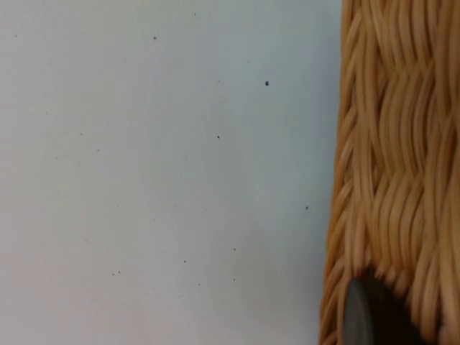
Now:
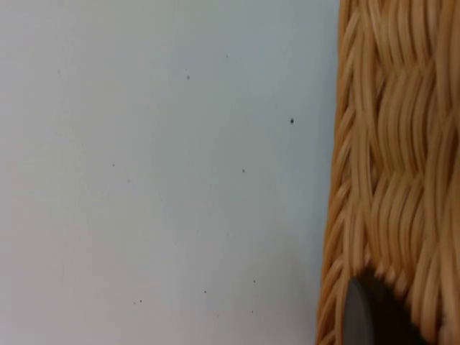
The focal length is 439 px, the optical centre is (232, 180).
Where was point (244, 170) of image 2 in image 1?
[218, 137]
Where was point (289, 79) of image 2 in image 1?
[262, 42]
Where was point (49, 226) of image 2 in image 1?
[19, 199]
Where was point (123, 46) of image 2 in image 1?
[86, 12]
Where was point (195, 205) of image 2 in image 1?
[169, 173]
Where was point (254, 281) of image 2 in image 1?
[232, 247]
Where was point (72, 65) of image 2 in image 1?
[34, 33]
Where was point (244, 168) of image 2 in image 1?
[219, 135]
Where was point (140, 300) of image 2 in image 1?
[117, 270]
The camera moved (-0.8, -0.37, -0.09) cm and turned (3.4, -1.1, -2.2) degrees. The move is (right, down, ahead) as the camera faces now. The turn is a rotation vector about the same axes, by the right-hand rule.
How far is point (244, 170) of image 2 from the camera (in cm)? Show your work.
In image 1: (218, 137)
Lens distortion: small
Without the rotation = (218, 137) rotated by (-3.4, 1.1, 2.2) degrees = (228, 163)
Parallax in x = 228 − 244 = -16 px
Pixels from centre = 228 − 232 = -4 px
Depth = (focal length × move right − pixels from centre × move ahead) ÷ parallax = (439 × (-0.8) − (-4) × (-0.09)) ÷ (-16) = (-351.2 − 0.36) ÷ (-16) = -351.56 ÷ (-16) = 22.0 cm
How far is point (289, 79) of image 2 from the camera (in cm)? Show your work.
In image 1: (262, 42)
Lens distortion: small
Without the rotation = (262, 42) rotated by (-3.4, 1.1, 2.2) degrees = (275, 71)
Parallax in x = 275 − 289 = -14 px
Pixels from centre = 275 − 232 = 43 px
Depth = (focal length × move right − pixels from centre × move ahead) ÷ parallax = (439 × (-0.8) − 43 × (-0.09)) ÷ (-14) = (-351.2 − (-3.87)) ÷ (-14) = -347.33 ÷ (-14) = 24.8 cm
